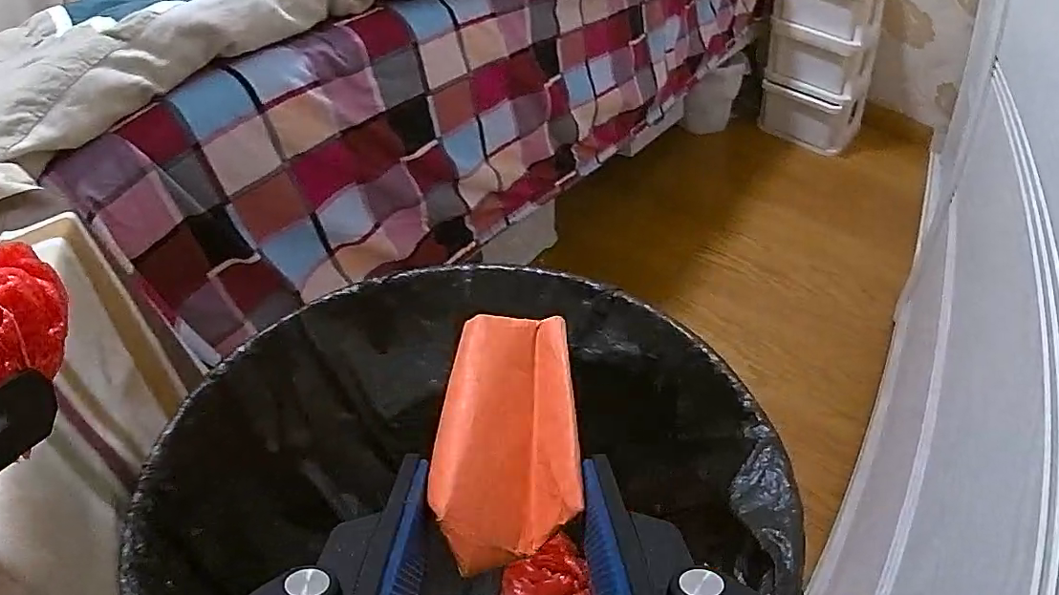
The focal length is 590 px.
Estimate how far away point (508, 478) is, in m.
0.114
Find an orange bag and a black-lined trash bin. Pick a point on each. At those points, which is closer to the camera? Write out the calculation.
Orange bag: pixel (503, 485), depth ~ 11.2 cm
Black-lined trash bin: pixel (291, 442), depth ~ 28.7 cm
Compare the depths: 11.2 < 28.7
Answer: orange bag
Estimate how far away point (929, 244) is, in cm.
87.2
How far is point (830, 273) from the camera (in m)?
1.117
